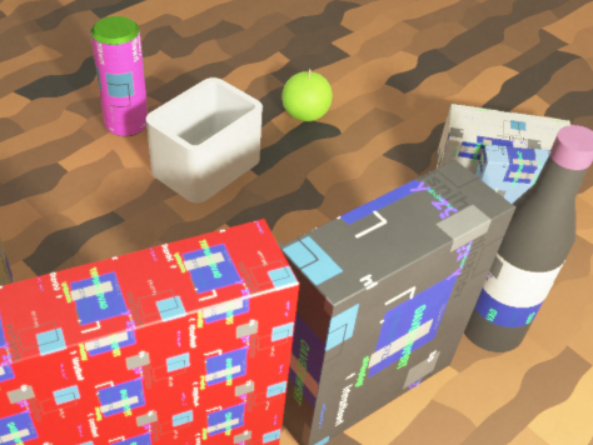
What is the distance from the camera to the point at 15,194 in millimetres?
810

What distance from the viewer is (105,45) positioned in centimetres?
79.6

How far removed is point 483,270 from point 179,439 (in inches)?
10.52

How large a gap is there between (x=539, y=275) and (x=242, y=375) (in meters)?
0.292

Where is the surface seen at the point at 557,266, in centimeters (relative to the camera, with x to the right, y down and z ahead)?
(21.1, 3.7, 63.1)

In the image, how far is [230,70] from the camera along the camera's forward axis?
0.997 metres

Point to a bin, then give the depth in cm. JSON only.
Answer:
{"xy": [197, 125], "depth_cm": 87.1}

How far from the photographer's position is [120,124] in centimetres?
87.1

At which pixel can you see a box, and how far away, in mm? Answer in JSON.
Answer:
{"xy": [385, 298], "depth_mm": 516}

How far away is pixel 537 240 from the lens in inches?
23.98

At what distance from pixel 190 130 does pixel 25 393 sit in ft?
1.703

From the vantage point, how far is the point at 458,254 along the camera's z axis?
543 millimetres

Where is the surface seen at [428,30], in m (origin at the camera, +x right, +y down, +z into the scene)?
(0.184, -0.269, 1.091)

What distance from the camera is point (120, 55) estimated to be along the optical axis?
0.806 metres

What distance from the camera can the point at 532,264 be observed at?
0.623 meters

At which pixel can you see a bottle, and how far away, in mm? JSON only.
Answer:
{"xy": [533, 245], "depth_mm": 612}

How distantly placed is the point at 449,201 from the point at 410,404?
0.211 m
